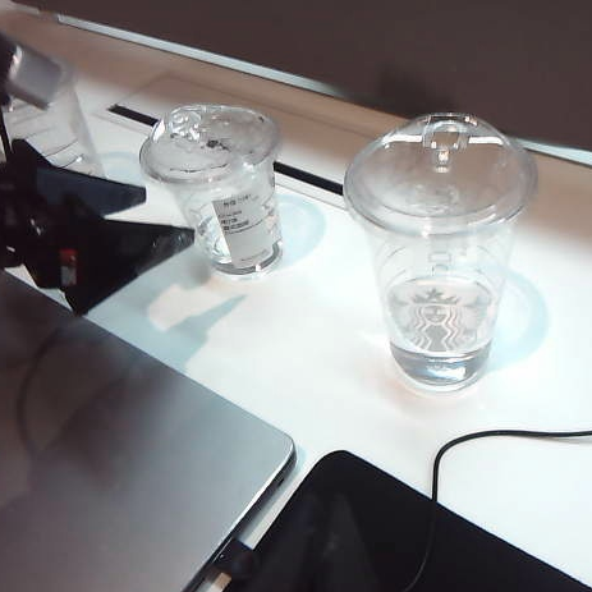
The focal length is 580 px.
1. Would the taller cup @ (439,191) sit on the left once the photo is rotated through 180 degrees?
Yes
2. Poking the laptop so it drifts toward the taller cup: right or left side, as the camera sees it?
Left
3. To bring the laptop and the gripper together by moving only the laptop, which way should it go in the camera view: left or right?
Right
